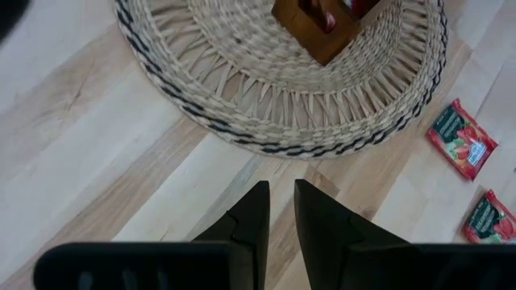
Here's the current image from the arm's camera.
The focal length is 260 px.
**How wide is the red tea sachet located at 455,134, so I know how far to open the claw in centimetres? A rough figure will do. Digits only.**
7

